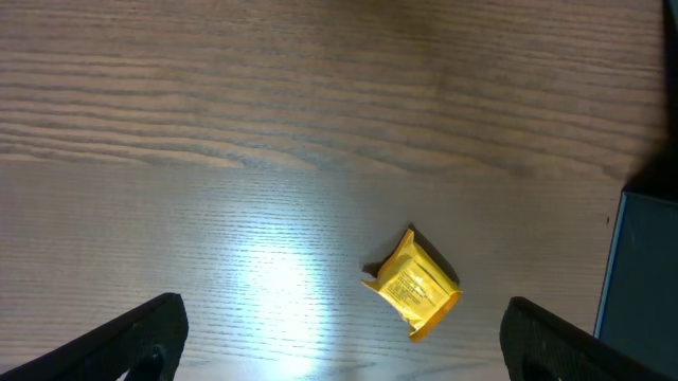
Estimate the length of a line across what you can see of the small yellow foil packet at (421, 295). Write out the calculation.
Actual span ≈ 6.7 cm
Opposite edges: (389, 257), (441, 319)
Apparent span = sqrt((441 - 389)^2 + (319 - 257)^2) = 81 px
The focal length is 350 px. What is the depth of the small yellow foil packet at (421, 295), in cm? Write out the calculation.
Distance = focal length * actual span / apparent span = 350 * 6.7 / 81 = 29.0 cm
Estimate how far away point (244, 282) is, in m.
0.30
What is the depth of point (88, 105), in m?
0.26
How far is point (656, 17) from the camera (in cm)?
26.4
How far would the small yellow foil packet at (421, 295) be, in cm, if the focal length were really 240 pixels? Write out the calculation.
Distance = focal length * actual span / apparent span = 240 * 6.7 / 81 = 19.9 cm
